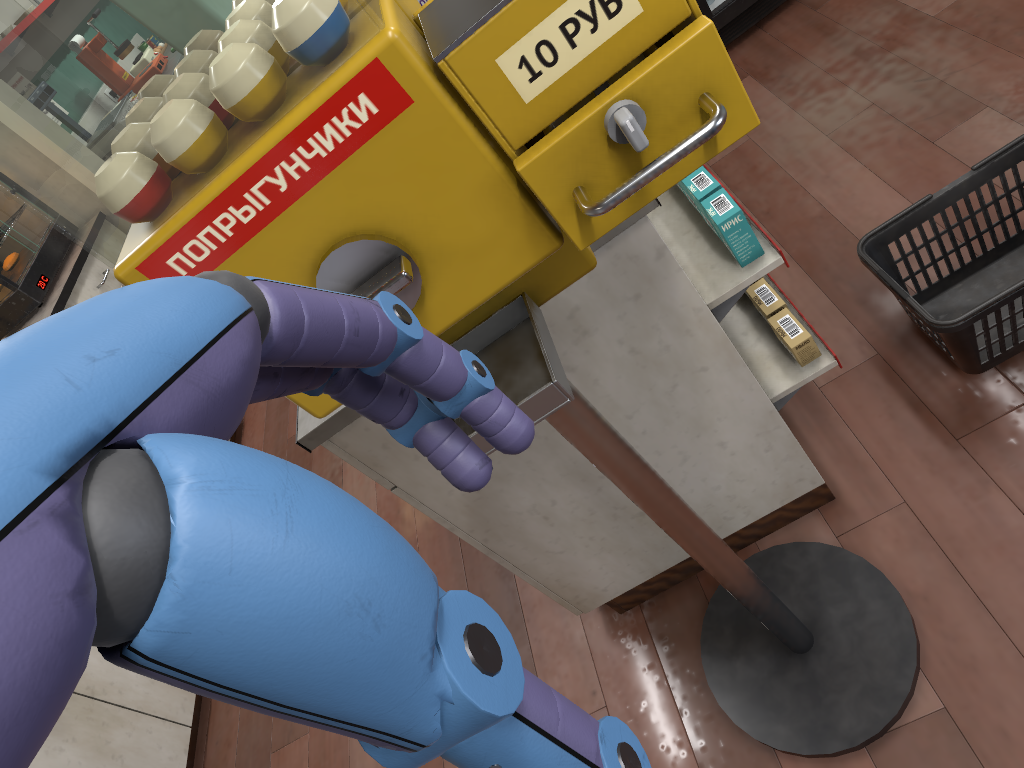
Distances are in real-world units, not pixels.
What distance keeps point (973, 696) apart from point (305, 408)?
1150mm

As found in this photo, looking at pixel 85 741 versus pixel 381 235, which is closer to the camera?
pixel 381 235

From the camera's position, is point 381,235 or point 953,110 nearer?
point 381,235

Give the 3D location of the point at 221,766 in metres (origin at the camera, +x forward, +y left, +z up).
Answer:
(2.062, 0.817, -1.076)

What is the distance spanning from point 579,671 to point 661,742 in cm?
23.8

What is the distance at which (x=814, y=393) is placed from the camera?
161.6 centimetres

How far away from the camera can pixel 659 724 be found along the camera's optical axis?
141.4 cm

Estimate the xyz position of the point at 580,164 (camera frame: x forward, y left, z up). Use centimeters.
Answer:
(49.3, -4.6, 14.8)

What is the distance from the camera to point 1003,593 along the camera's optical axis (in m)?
1.205

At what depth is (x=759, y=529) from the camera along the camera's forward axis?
4.840 ft

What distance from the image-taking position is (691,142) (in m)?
0.458

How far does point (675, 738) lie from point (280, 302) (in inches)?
57.57

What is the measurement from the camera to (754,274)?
1119 mm

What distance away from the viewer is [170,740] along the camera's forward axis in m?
2.039

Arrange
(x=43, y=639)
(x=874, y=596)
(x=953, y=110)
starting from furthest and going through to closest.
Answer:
(x=953, y=110) > (x=874, y=596) > (x=43, y=639)

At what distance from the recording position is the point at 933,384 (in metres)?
1.469

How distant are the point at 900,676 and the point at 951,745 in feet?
0.372

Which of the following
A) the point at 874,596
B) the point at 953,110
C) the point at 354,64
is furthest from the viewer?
the point at 953,110

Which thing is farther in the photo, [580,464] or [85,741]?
[85,741]

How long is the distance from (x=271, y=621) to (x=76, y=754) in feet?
7.245

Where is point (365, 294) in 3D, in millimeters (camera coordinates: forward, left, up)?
(516, 103, 63)

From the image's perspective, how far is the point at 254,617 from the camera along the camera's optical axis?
83 mm
